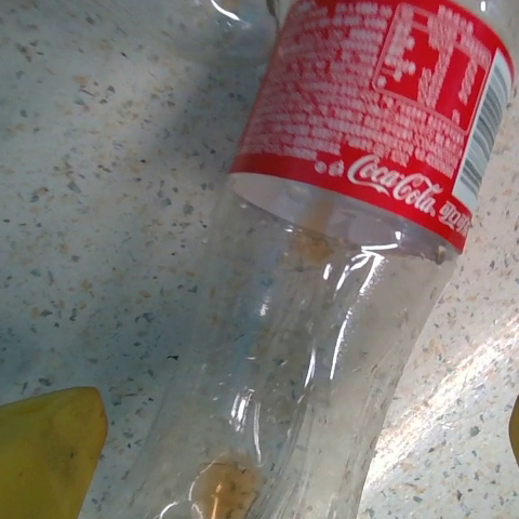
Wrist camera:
Q1. Trimming the image upward from its lower edge, which of the red label near <381, 103> or the bottle near <342, 216> is the first to be trimmed off?
A1. the bottle

Q2. If the robot turned its wrist camera as little as possible so that the bottle near <342, 216> just slipped out of view, would it turn right or left?
A2. left

Q3. Sharing only one half of the picture, left or right, which half would mostly leave out the bottle near <342, 216>?
A3. left

Q4. For a grab at the centre of this view, which way should the robot correct to get the red label near <381, 103>, right or left?
A4. right

